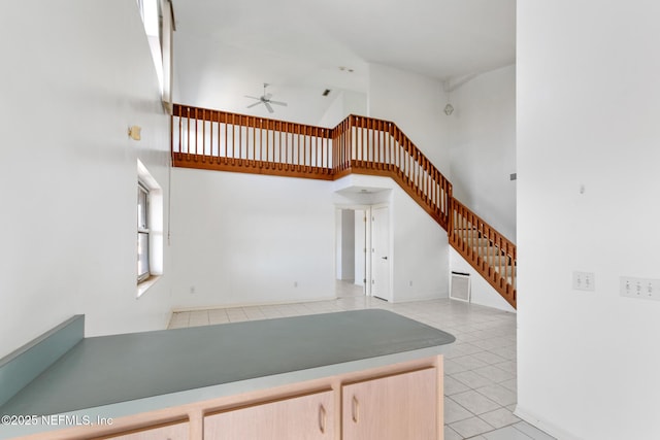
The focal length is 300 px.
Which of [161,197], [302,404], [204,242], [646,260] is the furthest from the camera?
[204,242]

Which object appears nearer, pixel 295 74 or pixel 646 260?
pixel 646 260

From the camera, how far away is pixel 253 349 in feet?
3.73

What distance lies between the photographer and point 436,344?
48.0 inches

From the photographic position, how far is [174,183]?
5418mm

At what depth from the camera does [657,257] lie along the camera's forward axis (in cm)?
159

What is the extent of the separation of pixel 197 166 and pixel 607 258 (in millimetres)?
5693

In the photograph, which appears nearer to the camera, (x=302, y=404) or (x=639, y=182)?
(x=302, y=404)

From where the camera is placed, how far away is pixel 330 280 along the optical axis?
6539mm

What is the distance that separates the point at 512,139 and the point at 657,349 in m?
6.00

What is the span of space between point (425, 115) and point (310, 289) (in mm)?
5175

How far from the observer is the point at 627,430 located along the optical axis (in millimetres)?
1678

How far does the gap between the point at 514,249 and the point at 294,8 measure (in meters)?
5.68

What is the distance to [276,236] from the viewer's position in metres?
6.15

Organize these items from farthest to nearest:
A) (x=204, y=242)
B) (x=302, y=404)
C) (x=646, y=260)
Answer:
(x=204, y=242)
(x=646, y=260)
(x=302, y=404)

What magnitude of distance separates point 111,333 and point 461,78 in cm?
862

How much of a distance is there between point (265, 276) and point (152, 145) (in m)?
3.47

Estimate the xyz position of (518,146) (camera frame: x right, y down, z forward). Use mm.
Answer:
(1433, -557, 2291)

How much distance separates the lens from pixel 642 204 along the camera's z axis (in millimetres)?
1639

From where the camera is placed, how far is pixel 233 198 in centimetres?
584

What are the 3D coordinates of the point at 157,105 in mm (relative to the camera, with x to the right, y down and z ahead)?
(-1957, -1297, 3410)

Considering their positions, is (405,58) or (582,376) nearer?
(582,376)

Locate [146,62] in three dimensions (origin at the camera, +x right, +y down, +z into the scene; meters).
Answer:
(-1.64, -1.42, 2.70)
